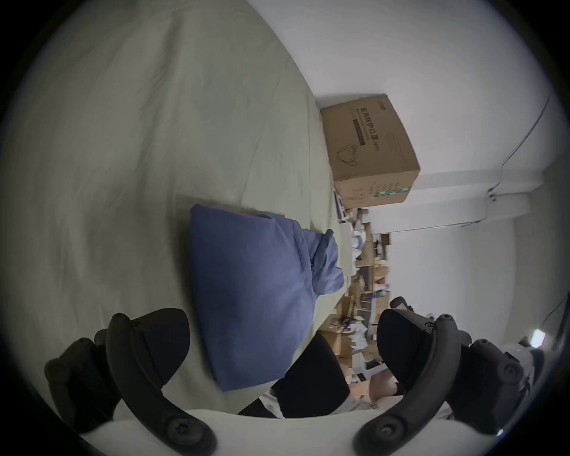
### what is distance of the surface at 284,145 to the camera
32.1 centimetres.

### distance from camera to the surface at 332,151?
89.2 centimetres.

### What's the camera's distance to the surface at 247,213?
19.9 centimetres.

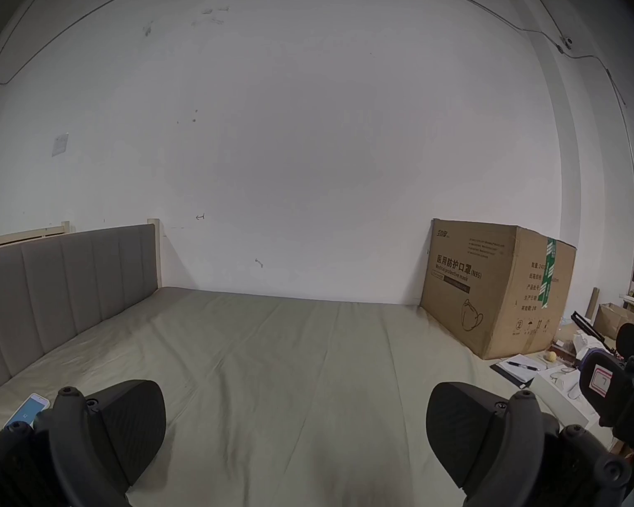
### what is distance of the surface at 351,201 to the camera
118.3 centimetres.

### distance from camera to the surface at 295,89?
106.7 centimetres.

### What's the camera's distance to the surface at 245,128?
108.3 centimetres.

